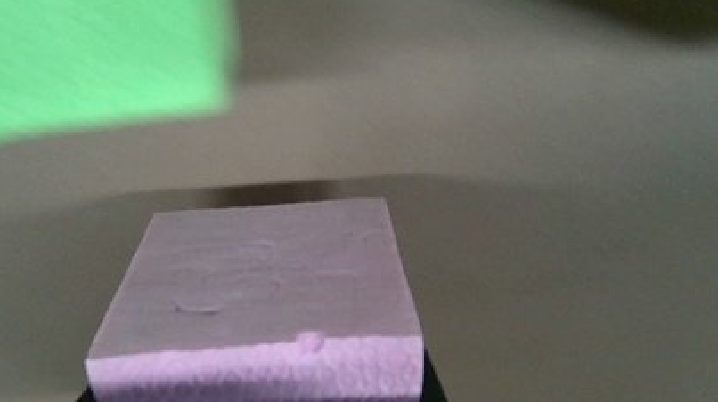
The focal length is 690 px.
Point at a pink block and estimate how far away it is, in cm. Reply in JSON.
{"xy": [257, 354], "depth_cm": 12.0}
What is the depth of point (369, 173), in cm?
20.5
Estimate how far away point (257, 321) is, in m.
0.127
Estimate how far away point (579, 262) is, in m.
0.220
